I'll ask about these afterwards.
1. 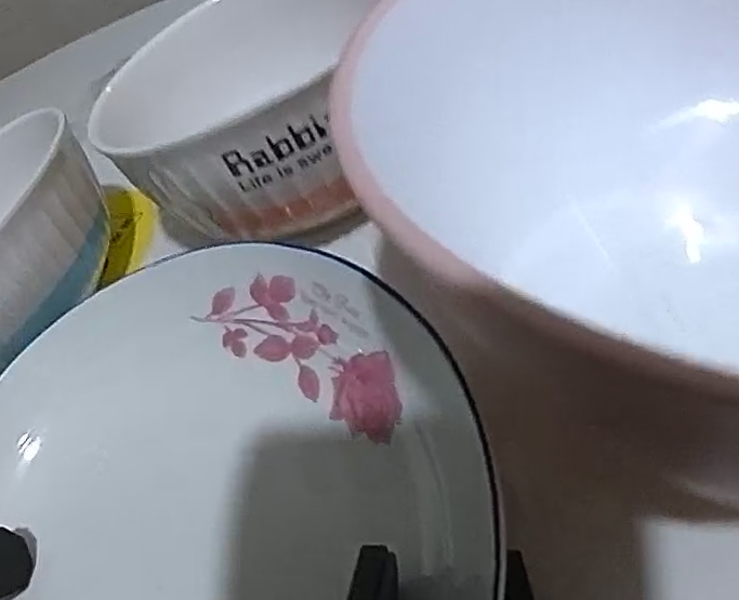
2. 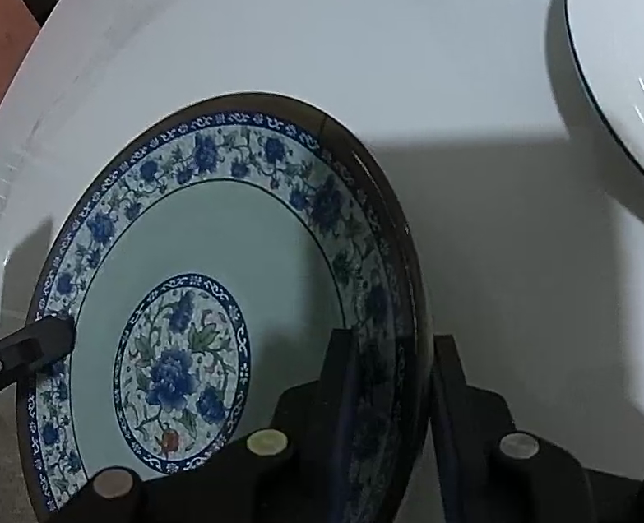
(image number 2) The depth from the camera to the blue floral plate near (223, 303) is 179 millimeters.
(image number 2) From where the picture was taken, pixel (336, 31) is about 207 millimeters away.
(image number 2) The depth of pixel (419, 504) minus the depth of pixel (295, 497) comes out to 56 millimeters.
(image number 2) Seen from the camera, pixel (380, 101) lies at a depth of 181 millimeters.
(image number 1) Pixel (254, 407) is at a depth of 166 millimeters.
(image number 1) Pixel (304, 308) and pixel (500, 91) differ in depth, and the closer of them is pixel (500, 91).
